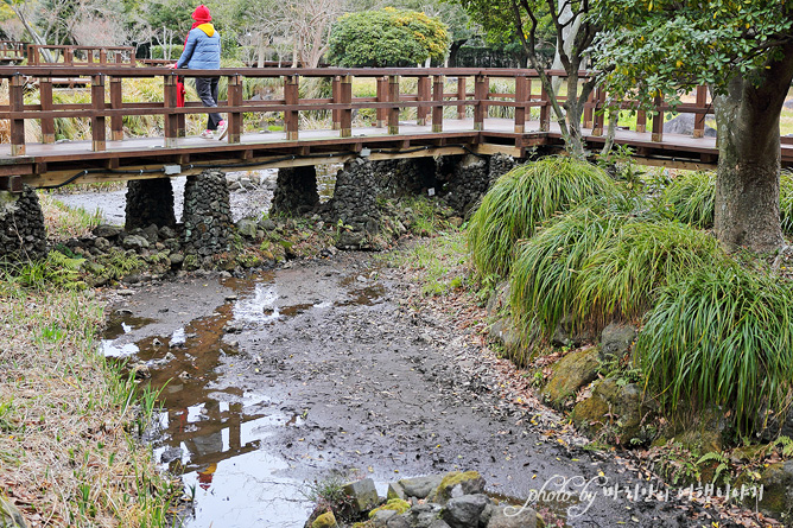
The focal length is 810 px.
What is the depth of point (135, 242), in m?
11.031
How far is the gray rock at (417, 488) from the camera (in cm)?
539.3
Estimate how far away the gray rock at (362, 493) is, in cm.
522.7
